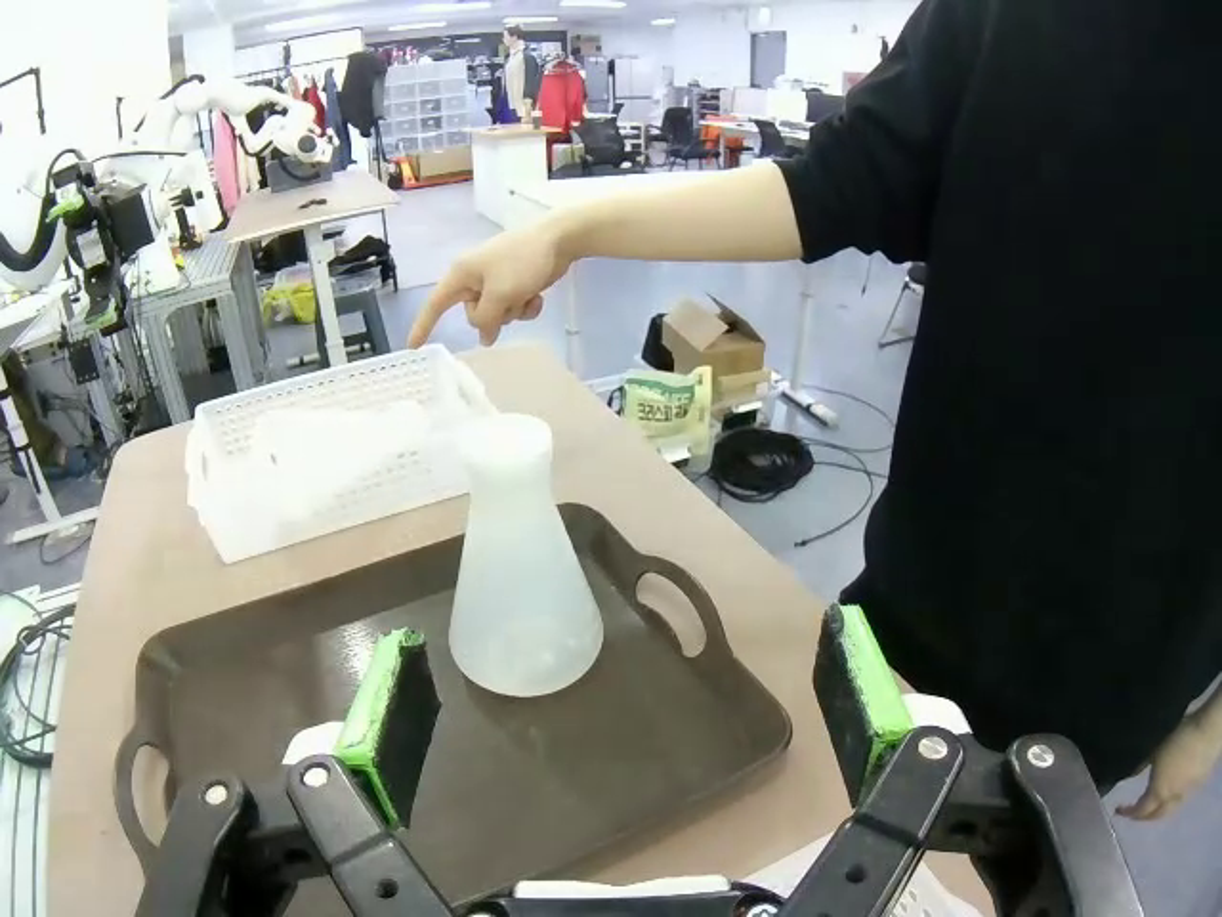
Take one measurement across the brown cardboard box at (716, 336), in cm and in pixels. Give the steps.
Physical span ≈ 26.6 cm
Edge pixels: (670, 351), (748, 327)
Span in the image = √((748 - 670)² + (351 - 327)²) = 82 px
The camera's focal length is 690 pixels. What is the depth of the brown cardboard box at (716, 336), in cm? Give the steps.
Depth = focal length × physical span / span in the image = 690 × 26.6 / 82 = 223.8 cm
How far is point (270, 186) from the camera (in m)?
2.625
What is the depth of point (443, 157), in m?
6.043
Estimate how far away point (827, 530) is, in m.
1.935
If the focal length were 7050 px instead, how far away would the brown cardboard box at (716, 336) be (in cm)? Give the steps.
Depth = focal length × physical span / span in the image = 7050 × 26.6 / 82 = 2287.0 cm
